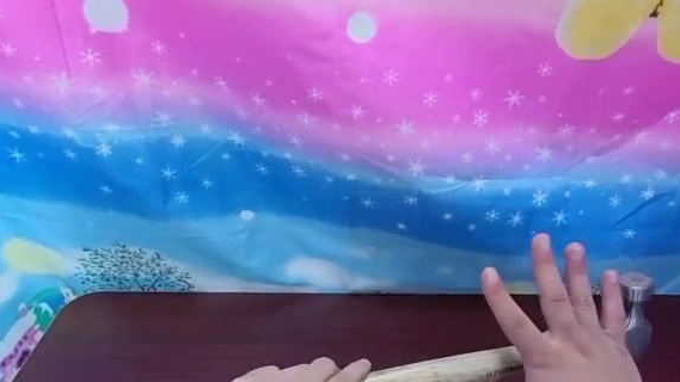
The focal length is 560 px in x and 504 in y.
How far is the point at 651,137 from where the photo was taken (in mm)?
603

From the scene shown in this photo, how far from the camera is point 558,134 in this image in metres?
0.606

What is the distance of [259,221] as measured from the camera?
73.3 cm

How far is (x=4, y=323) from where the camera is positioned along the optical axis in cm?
73.8

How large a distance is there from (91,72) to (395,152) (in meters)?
0.306

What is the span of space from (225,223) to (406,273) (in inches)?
9.48

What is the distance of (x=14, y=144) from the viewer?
26.66 inches

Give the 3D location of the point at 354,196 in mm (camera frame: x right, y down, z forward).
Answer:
(17, 8, 653)

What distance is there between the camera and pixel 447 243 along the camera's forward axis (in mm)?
681

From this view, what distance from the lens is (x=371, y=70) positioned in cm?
54.9

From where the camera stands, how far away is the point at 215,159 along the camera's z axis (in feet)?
2.274

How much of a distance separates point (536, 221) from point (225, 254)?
394mm

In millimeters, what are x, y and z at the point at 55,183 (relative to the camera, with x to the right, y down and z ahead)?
(-318, -4, 701)

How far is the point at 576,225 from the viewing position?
64.3 centimetres

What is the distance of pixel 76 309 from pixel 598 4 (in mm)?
731

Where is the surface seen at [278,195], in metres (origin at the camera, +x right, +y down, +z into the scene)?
(-0.072, 0.008, 0.705)

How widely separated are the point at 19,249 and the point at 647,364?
85.9 cm
